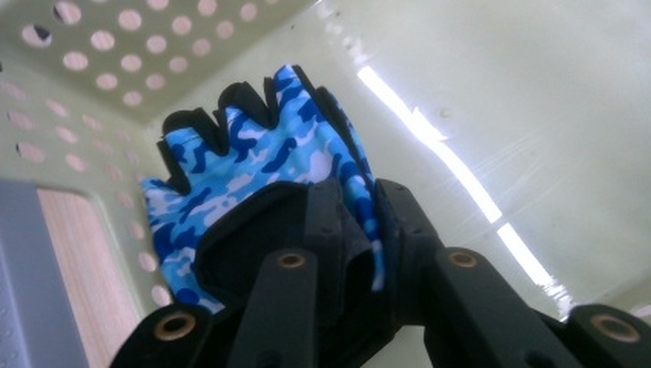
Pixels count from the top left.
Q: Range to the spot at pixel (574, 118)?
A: About 13.7 centimeters
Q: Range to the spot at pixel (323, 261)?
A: About 7.1 centimeters
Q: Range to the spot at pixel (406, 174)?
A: About 14.8 centimeters
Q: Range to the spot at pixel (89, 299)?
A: About 10.2 centimeters
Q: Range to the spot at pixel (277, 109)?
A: About 11.1 centimeters
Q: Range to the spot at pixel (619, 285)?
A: About 12.0 centimeters
